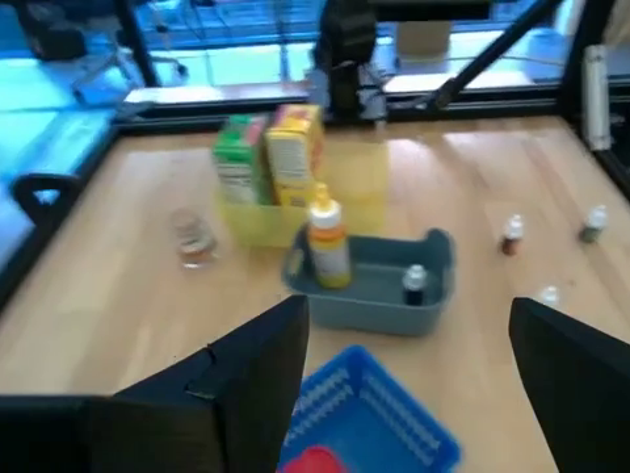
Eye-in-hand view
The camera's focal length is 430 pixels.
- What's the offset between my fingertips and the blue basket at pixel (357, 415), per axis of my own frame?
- 2.0 cm to the left, 19.6 cm down and 17.9 cm forward
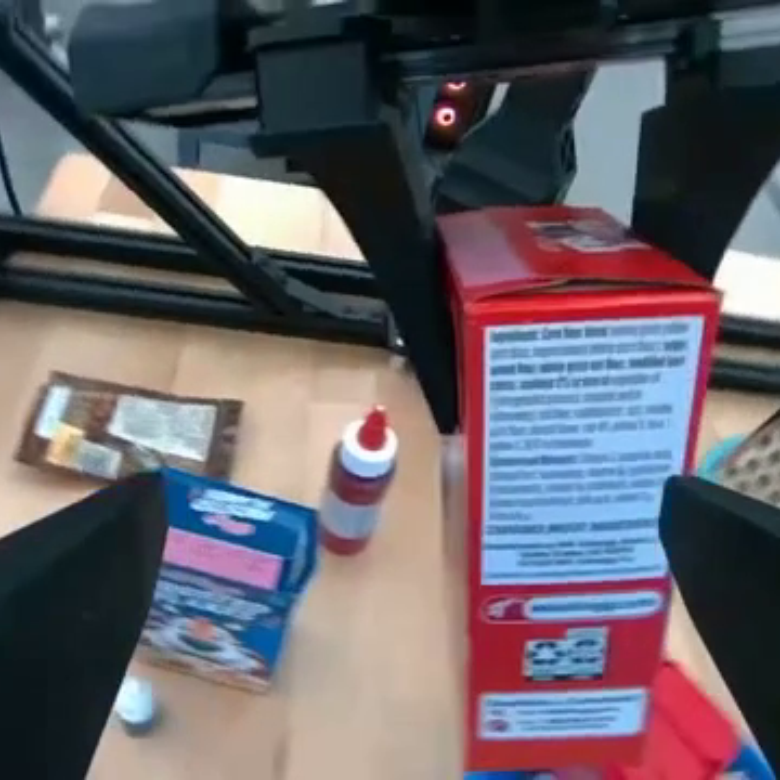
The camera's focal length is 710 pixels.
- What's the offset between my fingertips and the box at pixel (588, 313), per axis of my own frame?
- 2.9 cm to the right, 2.6 cm up and 2.0 cm forward
